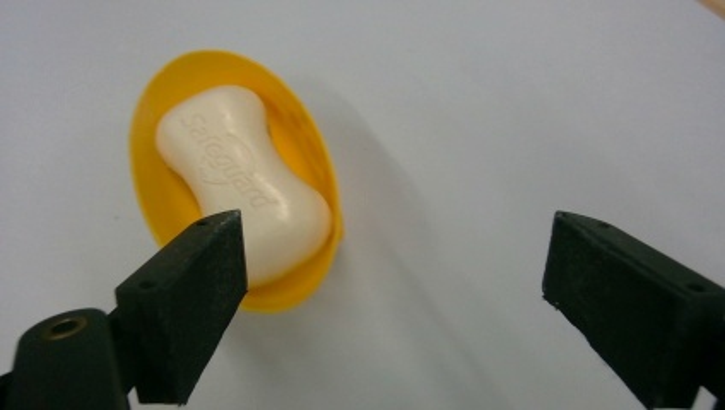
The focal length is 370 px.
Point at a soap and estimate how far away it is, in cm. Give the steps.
Pixel: (240, 180)
Opposite edges: (200, 208), (280, 157)
Size in pixels = √((280 − 200)² + (208 − 157)²) = 95 px
Actual size ≈ 3.8 cm
Distance from the camera = focal length × actual size / size in pixels = 370 × 3.8 / 95 = 14.8 cm
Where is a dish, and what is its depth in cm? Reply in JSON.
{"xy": [161, 205], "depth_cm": 15.4}
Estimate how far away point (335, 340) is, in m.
0.174
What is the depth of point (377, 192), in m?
0.205
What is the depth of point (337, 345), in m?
0.173
